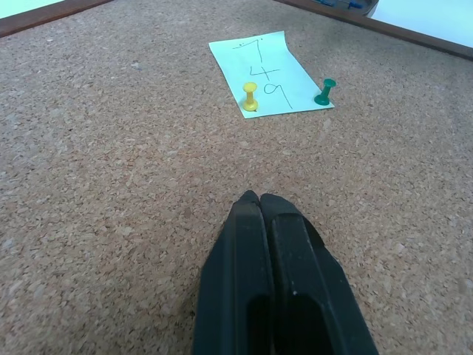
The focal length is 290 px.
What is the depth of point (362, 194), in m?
0.119
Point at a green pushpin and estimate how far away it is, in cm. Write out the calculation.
Location: (324, 92)
Opposite edges: (319, 104), (332, 80)
Apparent size = sqrt((332 - 319)^2 + (104 - 80)^2) = 27 px
Physical size: about 1.4 cm
Distance from the camera = focal length * physical size / apparent size = 290 * 1.4 / 27 = 15.0 cm
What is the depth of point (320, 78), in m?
0.177
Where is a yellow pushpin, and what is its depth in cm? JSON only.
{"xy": [250, 96], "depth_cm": 14.2}
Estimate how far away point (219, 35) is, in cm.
20.0
